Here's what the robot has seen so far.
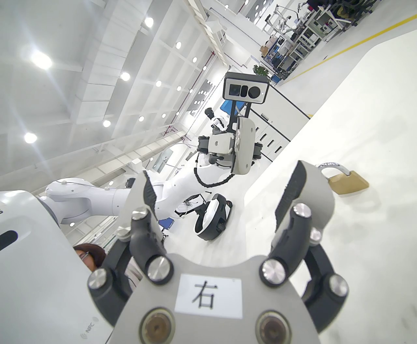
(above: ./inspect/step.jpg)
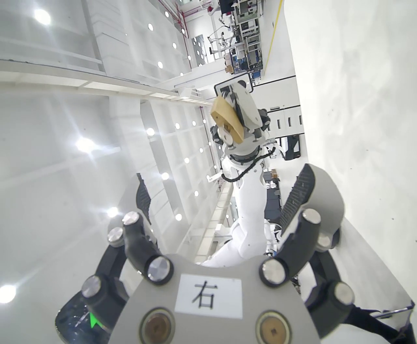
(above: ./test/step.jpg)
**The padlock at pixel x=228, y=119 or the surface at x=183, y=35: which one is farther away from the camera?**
The surface at x=183, y=35.

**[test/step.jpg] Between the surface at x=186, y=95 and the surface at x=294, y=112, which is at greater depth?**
The surface at x=186, y=95.

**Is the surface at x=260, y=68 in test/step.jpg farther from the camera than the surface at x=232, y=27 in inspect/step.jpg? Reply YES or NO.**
YES.

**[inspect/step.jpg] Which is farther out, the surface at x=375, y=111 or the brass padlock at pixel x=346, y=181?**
The surface at x=375, y=111.

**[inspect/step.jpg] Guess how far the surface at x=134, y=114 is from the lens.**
4.45 m.

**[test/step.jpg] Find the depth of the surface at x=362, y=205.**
0.28 m.

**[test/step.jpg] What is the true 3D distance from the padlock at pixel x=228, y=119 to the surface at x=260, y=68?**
5.69 m.

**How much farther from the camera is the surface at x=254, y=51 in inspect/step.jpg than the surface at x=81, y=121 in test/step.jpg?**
0.68 m.

